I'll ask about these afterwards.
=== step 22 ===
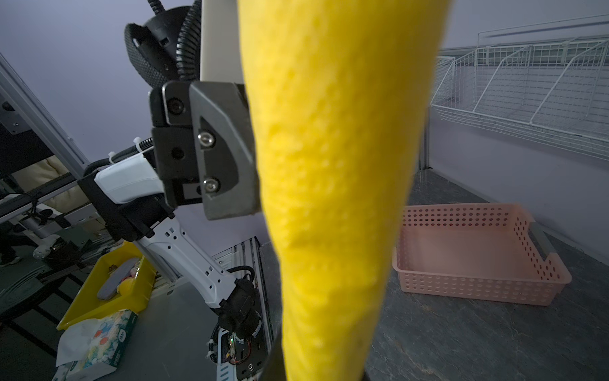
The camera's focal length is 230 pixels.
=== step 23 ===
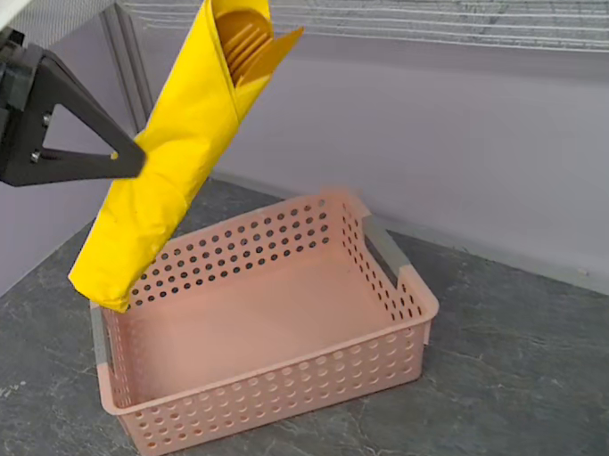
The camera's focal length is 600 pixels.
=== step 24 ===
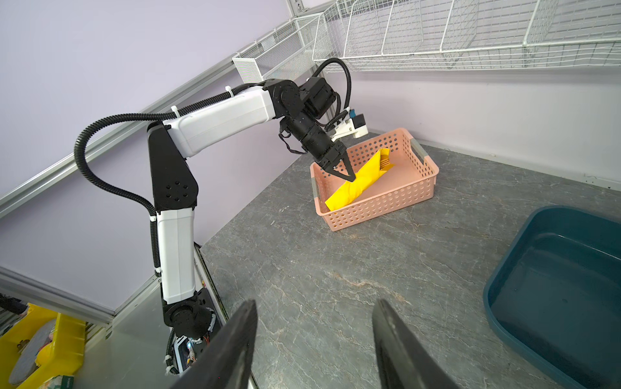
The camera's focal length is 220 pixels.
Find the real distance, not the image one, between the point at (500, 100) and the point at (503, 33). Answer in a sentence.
Measured in 3D, the distance from the point at (500, 100) to the point at (503, 33) is 13.3 centimeters.

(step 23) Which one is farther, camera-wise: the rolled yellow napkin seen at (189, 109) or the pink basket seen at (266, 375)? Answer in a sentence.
Comparing the rolled yellow napkin seen at (189, 109) with the pink basket seen at (266, 375), the object at greater depth is the pink basket.

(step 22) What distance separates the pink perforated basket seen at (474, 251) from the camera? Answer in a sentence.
The depth of the pink perforated basket seen at (474, 251) is 55.4 centimeters.

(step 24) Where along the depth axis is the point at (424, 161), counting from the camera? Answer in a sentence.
The range from the camera to the point at (424, 161) is 58.5 centimeters.

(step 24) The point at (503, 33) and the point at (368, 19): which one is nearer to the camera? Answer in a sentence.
Between the point at (503, 33) and the point at (368, 19), the lens is nearest to the point at (503, 33).

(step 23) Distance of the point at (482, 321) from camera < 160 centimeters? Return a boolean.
True

